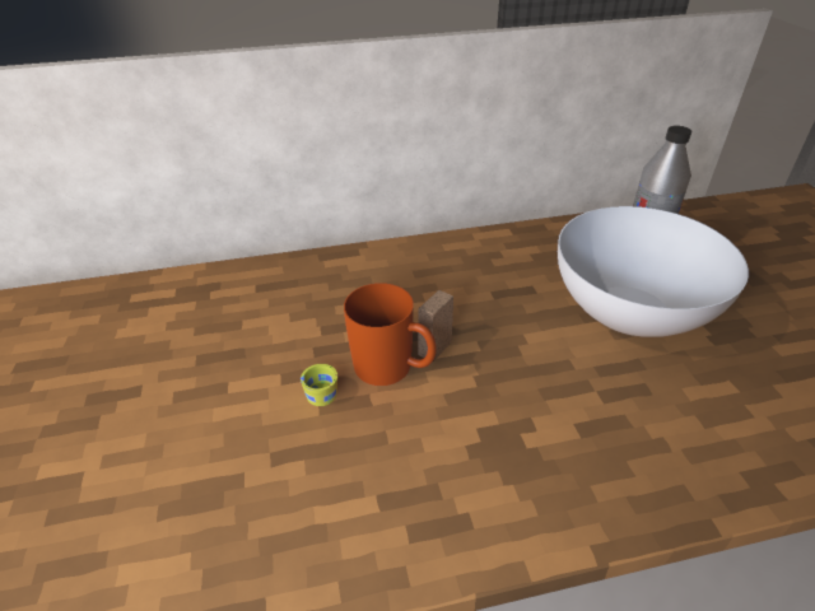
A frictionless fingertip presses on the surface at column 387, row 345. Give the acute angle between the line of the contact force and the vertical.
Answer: ~88°
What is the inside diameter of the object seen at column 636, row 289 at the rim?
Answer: ~22.0 centimeters
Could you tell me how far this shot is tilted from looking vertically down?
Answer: ~50°
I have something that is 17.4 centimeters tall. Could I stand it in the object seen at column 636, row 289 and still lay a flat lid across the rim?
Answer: no
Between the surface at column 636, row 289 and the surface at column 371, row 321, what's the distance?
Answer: ~38.5 centimeters
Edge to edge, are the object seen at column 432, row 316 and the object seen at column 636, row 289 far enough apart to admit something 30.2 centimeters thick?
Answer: no
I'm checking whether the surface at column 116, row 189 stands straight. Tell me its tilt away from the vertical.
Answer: ~0°
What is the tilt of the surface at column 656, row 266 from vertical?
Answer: ~43°
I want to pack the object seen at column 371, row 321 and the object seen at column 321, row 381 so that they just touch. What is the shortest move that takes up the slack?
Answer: ~2.6 centimeters
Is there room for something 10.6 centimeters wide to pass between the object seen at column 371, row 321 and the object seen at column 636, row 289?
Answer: yes
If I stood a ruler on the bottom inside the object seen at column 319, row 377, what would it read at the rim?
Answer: ~2.6 centimeters
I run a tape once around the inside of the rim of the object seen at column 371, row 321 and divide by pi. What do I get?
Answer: ~7.6 centimeters
